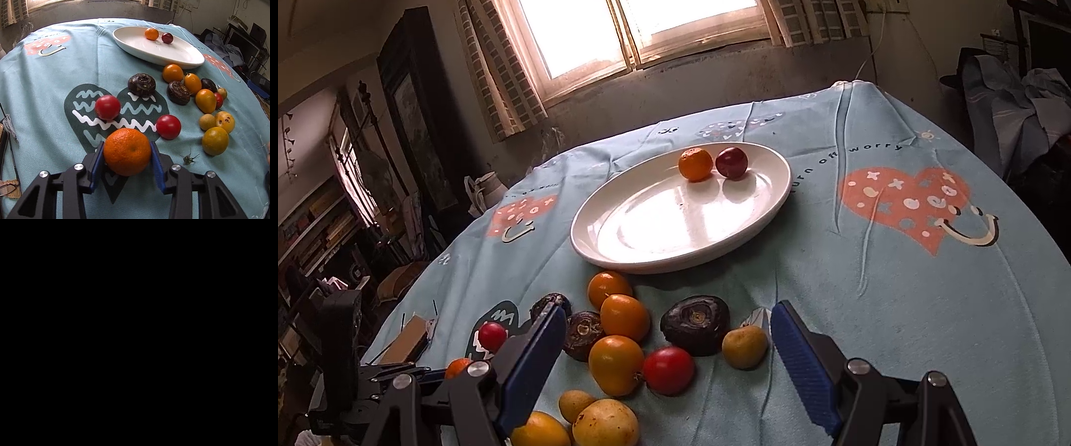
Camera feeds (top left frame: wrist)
Does the surface at (126, 126) appear deeper in the image than the red fruit located at (167, 37)? Format: JSON
=> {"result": false}
Work out how far the blue tablecloth located at (47, 82) is from the camera's viewpoint. Use mm. Format: JSON
=> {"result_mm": 158}
Range to the dark round fruit located at (142, 85), in mm? Format: JSON
=> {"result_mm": 173}
The surface at (170, 161) and the white plate located at (158, 51): which one is nearer to the camera? Format: JSON
=> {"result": "surface at (170, 161)"}
160mm — is the surface at (109, 43) closer than that to the camera? Format: JSON
=> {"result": false}
